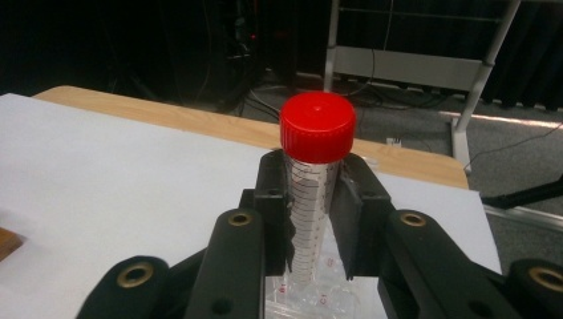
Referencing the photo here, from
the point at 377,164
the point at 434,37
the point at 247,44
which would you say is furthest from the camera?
the point at 247,44

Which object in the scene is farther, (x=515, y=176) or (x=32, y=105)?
(x=515, y=176)

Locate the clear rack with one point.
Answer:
(312,302)

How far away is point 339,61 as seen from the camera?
1.617 meters

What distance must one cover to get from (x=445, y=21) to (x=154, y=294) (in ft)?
6.561

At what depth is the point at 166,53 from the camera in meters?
1.469

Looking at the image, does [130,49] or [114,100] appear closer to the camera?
[114,100]

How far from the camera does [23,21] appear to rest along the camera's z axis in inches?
44.24

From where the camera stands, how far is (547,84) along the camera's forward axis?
1670 millimetres

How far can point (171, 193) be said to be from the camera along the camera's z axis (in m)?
0.331

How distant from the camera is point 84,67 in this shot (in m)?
1.393

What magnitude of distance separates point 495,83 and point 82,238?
7.202ft

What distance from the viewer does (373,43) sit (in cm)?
175.6

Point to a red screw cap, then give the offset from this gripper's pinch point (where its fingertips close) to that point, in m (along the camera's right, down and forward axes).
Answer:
[316, 129], offset (0.000, -0.014, -0.044)

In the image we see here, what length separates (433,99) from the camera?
1901 mm

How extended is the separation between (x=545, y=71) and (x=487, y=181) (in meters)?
0.906

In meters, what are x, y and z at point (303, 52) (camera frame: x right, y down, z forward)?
(0.165, -0.784, 2.124)

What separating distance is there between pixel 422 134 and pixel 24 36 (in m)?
1.876

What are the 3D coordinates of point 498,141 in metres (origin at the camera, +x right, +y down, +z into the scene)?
(1.163, -0.093, 1.530)
